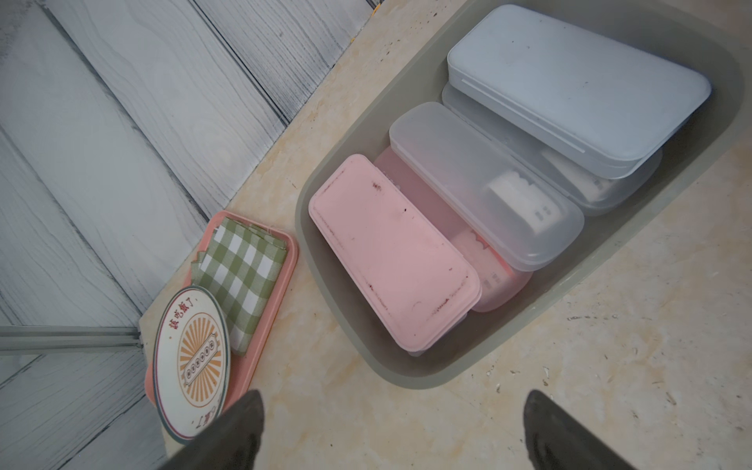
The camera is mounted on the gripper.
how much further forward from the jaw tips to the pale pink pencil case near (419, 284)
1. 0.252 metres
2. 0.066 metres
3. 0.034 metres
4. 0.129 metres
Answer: 4
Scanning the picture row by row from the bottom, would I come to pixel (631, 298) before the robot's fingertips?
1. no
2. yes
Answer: 1
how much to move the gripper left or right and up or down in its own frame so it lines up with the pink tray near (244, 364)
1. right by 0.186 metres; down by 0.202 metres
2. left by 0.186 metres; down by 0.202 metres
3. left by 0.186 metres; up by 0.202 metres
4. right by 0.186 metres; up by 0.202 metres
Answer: 2
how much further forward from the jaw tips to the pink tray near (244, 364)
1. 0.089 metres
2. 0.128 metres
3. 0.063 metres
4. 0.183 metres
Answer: 4
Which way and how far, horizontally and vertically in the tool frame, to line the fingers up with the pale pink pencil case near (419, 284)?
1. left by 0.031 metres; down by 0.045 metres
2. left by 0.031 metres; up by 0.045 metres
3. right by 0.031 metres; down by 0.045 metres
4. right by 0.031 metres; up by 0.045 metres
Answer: 3
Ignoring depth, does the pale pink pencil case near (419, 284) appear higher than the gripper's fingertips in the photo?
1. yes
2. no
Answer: 1
